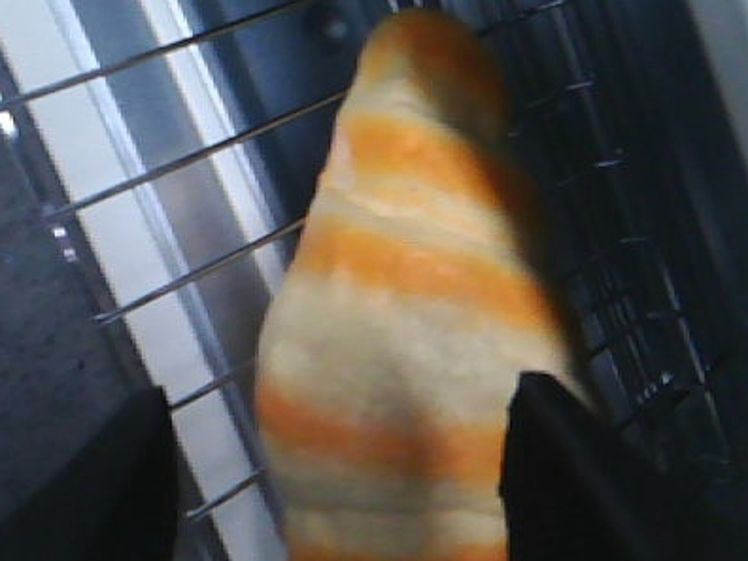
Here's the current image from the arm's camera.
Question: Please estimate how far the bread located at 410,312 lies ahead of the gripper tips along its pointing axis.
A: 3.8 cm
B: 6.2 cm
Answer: B

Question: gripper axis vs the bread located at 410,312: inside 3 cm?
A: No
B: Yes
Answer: B

